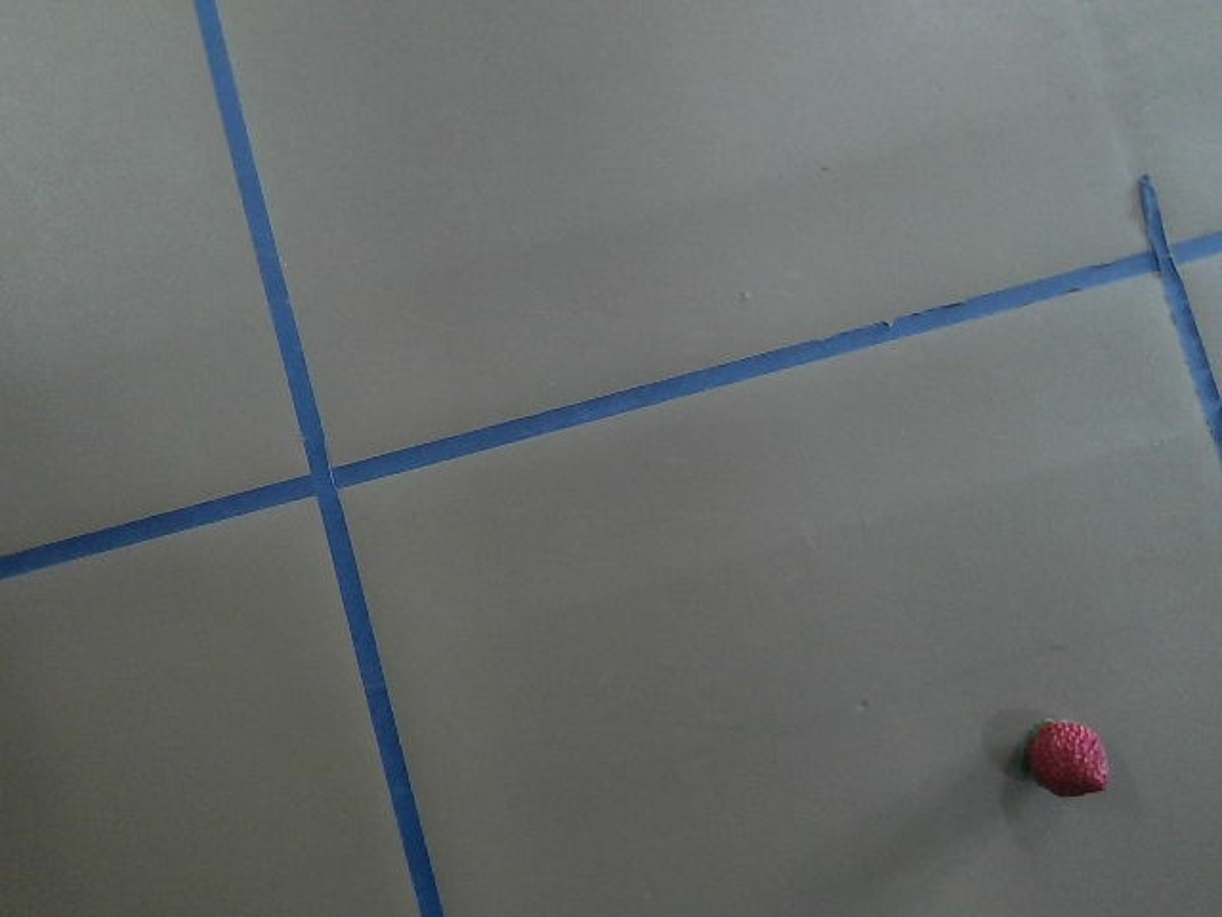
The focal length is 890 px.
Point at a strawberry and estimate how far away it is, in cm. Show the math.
Location: (1066, 759)
Edge pixels: (1067, 723), (1067, 795)
Size in pixels = 795 − 723 = 72 px
Real size ≈ 2.9 cm
Depth = focal length × real size / size in pixels = 890 × 2.9 / 72 = 35.8 cm
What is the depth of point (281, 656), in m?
0.391
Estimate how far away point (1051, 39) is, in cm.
41.8
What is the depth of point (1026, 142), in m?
0.414
